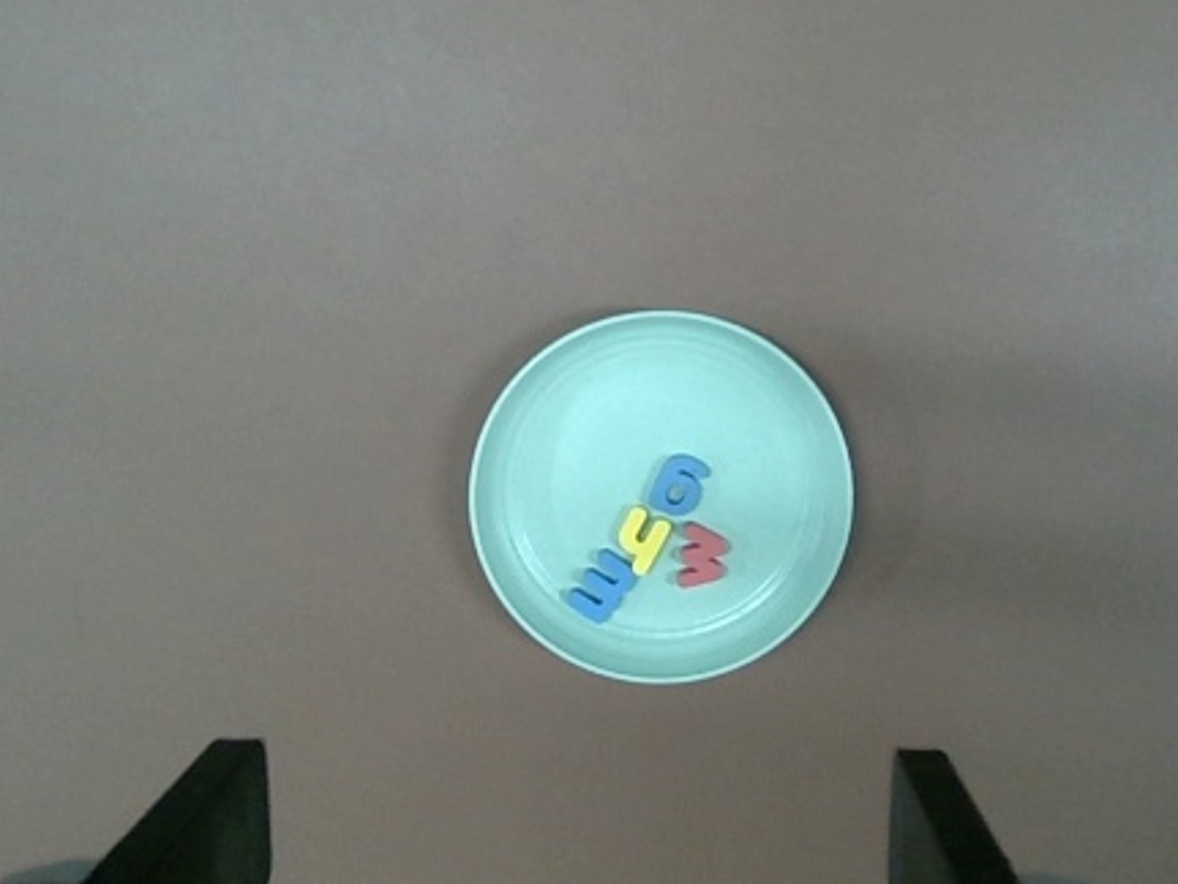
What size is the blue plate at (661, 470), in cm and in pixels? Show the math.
Actual size ≈ 20.0 cm
Opposite edges: (470, 496), (852, 496)
Size in pixels = 852 − 470 = 382 px
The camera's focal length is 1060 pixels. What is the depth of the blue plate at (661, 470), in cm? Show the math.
Distance = focal length × actual size / size in pixels = 1060 × 20.0 / 382 = 55.5 cm
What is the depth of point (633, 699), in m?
0.595
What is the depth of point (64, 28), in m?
0.535
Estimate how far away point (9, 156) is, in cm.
54.5
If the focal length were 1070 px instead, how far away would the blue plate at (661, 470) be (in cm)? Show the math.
Distance = focal length × actual size / size in pixels = 1070 × 20.0 / 382 = 56.0 cm
